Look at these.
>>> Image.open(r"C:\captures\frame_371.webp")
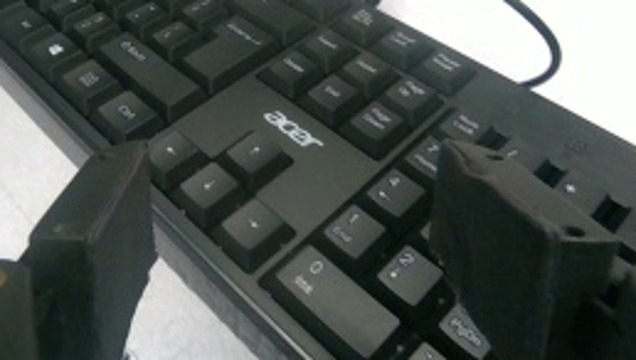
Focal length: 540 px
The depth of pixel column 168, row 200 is 6.3 inches.
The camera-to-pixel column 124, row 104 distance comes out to 7.0 inches.
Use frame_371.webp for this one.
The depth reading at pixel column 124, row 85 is 7.5 inches.
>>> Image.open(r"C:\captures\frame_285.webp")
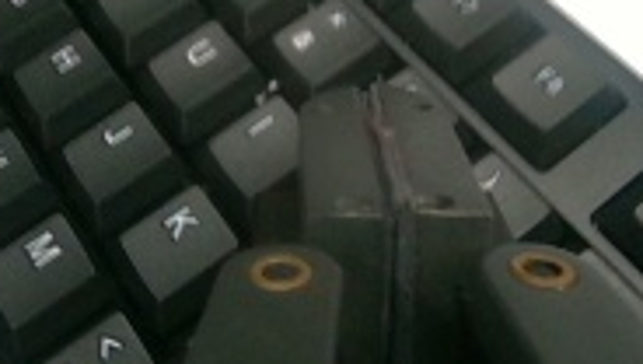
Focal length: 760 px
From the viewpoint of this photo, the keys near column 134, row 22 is 5.1 inches away.
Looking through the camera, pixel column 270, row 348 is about 2.5 inches away.
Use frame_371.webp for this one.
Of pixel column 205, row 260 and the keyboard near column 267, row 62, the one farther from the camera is the keyboard near column 267, row 62.
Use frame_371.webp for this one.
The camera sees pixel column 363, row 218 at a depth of 6.2 inches.
